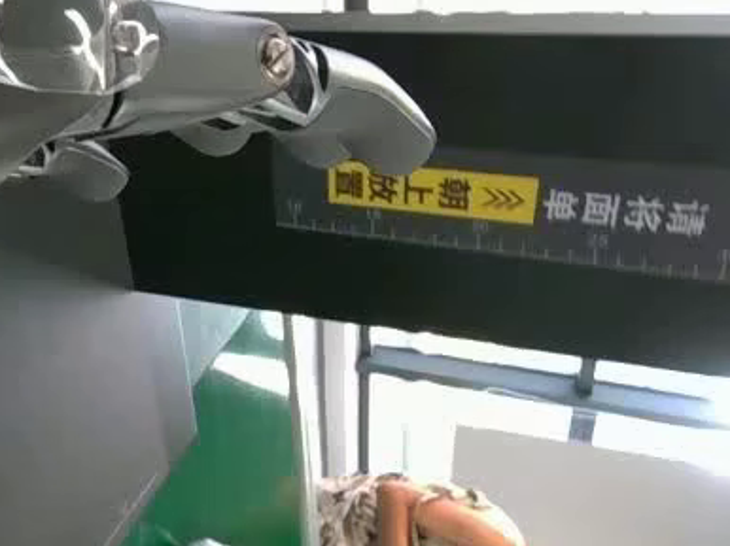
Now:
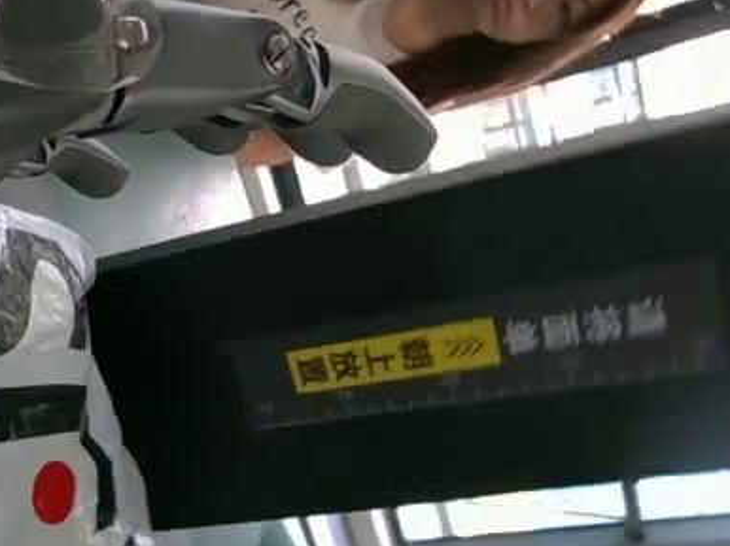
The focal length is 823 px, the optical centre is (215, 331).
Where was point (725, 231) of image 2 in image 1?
out of view
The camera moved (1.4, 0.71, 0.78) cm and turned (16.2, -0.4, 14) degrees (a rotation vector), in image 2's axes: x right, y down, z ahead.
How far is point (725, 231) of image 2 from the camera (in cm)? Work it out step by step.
Match in image 1: out of view, so can't triangulate
Depth by eye ≈ 27.0 cm
